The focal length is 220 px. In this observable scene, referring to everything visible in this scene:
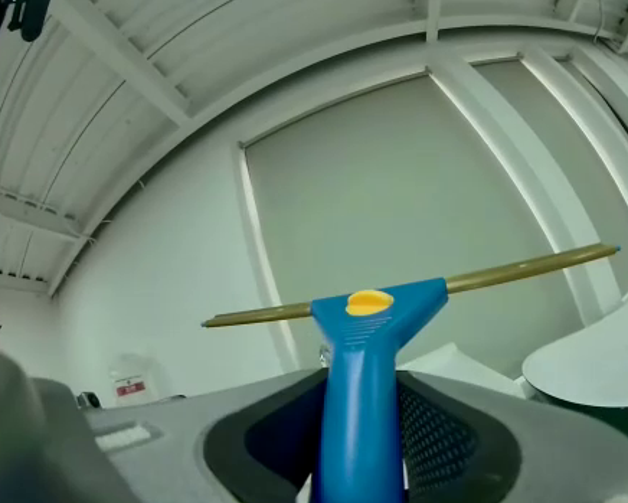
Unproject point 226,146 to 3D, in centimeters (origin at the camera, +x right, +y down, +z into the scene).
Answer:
(-61.2, -70.8, 143.4)

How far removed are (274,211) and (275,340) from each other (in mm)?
747

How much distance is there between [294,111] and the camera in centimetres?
142.5

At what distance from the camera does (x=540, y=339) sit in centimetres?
65.6

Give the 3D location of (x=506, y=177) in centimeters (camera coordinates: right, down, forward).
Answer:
(105.2, -44.9, 89.4)

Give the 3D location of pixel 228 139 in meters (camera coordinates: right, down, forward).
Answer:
(-0.616, -0.770, 1.450)

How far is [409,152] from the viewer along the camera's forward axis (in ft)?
3.713

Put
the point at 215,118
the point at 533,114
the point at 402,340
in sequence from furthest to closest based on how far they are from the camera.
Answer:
the point at 215,118 → the point at 533,114 → the point at 402,340

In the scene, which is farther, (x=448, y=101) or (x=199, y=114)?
(x=199, y=114)

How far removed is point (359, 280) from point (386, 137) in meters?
0.886

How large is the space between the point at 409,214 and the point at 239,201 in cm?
96.3

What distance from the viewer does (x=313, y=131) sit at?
1404mm

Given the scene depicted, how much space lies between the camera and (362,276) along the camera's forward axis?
1.069m

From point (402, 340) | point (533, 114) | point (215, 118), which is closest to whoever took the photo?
point (402, 340)

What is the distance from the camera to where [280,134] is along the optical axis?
1499 millimetres

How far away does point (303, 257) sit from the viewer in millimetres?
1210

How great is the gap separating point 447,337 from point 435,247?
45.8cm

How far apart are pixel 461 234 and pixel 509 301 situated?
42.9 centimetres

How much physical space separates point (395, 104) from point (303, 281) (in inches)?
50.86

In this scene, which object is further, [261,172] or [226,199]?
[261,172]

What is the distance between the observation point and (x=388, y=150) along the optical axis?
1.181 m

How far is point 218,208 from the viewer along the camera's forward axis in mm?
1310

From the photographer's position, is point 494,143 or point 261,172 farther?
point 261,172
